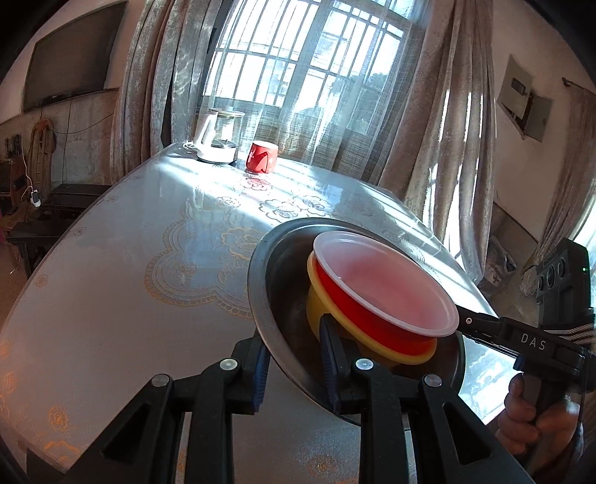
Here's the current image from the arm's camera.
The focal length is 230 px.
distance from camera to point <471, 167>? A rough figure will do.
Point <471, 167> sits about 91 centimetres away.
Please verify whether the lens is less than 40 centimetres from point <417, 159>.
no
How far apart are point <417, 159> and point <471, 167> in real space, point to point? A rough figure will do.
Roughly 36 centimetres in a straight line.
